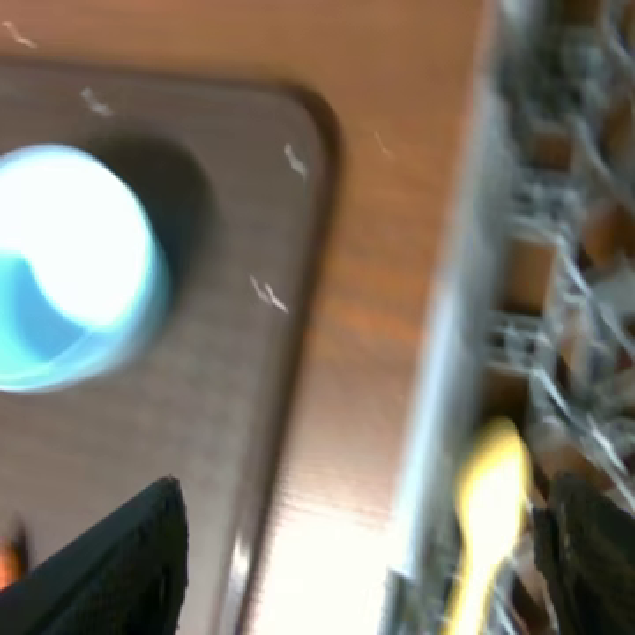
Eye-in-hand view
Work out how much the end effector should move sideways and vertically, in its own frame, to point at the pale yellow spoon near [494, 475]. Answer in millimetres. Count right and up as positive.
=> 57, -86
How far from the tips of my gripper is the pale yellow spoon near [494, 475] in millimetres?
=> 153
